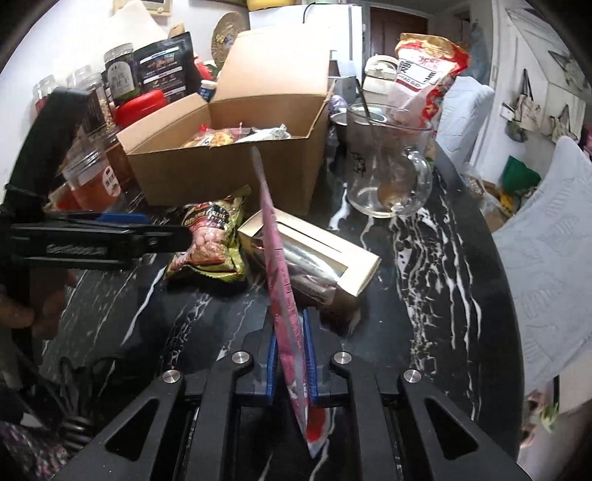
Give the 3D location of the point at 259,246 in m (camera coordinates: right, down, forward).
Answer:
(-0.023, -0.004, 0.163)

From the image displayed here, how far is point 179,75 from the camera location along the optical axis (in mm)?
319

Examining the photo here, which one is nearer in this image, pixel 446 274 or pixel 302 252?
pixel 302 252

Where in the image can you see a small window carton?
[322,255]

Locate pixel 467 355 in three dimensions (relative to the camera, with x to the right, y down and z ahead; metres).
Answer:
(0.142, 0.082, 0.129)

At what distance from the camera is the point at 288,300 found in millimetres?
96

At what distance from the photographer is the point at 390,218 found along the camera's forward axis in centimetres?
23.4

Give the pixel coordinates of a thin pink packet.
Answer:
[281,266]

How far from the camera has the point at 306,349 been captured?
3.36 inches

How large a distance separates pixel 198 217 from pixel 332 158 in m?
0.23

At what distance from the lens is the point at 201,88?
1.122 ft

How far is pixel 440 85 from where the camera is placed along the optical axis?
0.655 ft

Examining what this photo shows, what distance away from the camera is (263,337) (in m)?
0.09

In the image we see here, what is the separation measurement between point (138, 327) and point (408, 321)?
22.7 cm

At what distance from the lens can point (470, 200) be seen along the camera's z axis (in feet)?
0.85

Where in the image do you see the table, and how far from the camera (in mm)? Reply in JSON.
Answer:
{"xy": [437, 259], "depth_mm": 193}

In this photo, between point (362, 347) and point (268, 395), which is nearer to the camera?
point (268, 395)

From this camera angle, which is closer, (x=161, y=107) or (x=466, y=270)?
(x=466, y=270)

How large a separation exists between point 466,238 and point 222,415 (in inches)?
11.18

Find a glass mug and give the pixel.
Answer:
(385, 174)

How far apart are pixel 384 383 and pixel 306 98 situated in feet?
1.36
